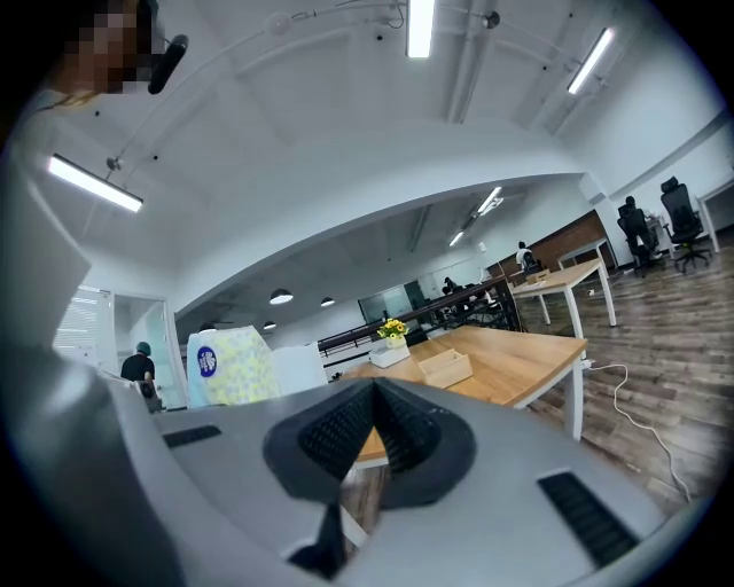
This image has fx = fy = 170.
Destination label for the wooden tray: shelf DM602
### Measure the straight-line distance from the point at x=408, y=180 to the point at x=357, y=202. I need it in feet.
Between the point at x=408, y=180 and the point at x=357, y=202, the distance is 2.2 feet.

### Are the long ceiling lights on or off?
They are on

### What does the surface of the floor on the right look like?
It has a wood-plank pattern in mixed brownish-grey tones.

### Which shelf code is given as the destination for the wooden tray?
DM602

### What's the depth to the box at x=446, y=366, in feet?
The box at x=446, y=366 is at a depth of 1.7 feet.

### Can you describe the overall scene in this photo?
A wide-angle view shows a bright, open office-like room with white walls, long ceiling lights and wooden tables with pale legs. A gripper fills the foreground, with flowers and a shallow wooden tray on the nearest table. A few people are in the background, and black office chairs stand on the right.

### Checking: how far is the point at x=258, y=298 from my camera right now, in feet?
Along the camera's viewing axis, the point at x=258, y=298 is 19.2 feet out.

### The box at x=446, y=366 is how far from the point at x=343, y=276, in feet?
In the real scene, the point at x=343, y=276 and the box at x=446, y=366 are separated by 22.4 feet, point to point.

